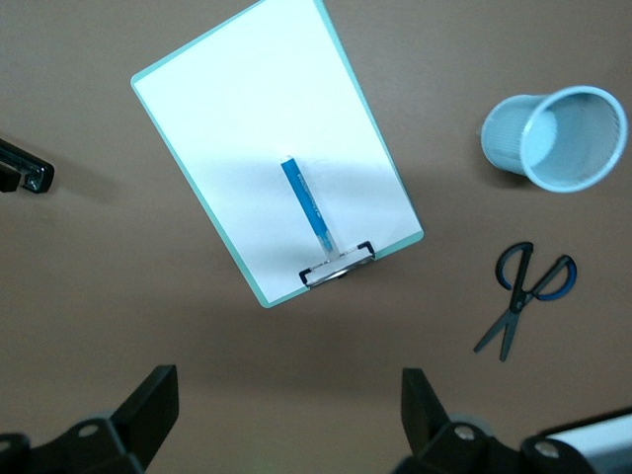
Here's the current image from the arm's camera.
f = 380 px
### What's the straight distance from point (355,130) over to the marker at (308,205) (m)? Answer in a sentence.
From point (355,130) to the marker at (308,205) it is 0.099 meters.

### Camera-to-marker at (308,205) range (m)? Answer in a sentence.
The z-distance from the camera to the marker at (308,205) is 0.436 meters.

### Estimate depth: point (491,185). Report lengths in m. Answer in a sentence.
In this image, the depth of point (491,185) is roughly 0.438 meters.

### How far from the camera would you say point (44,86) is (m)? Answer in a sentence.
In this image, the depth of point (44,86) is roughly 0.421 meters.

### How far is point (441,355) from me, looking through this camera (m)? Answer in a sentence.
The distance from the camera to point (441,355) is 0.505 meters.

